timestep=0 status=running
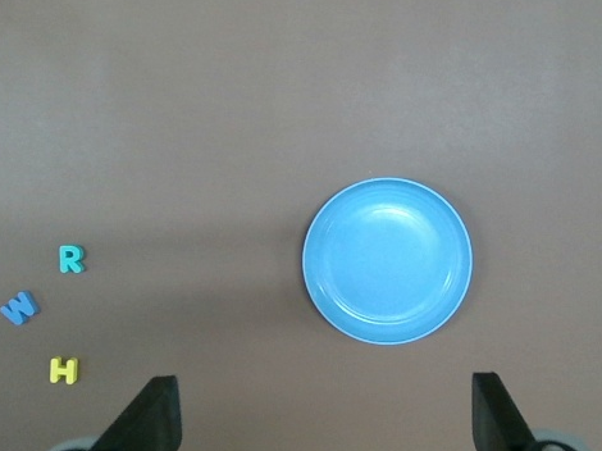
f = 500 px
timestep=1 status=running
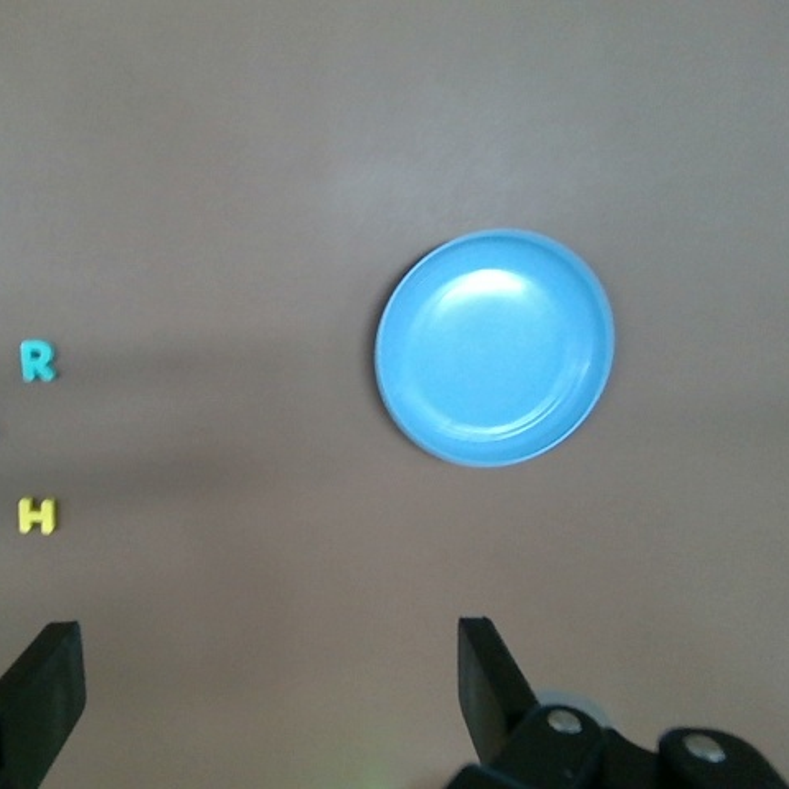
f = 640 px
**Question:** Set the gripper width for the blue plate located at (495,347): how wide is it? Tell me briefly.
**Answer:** Close to 19.9 cm.

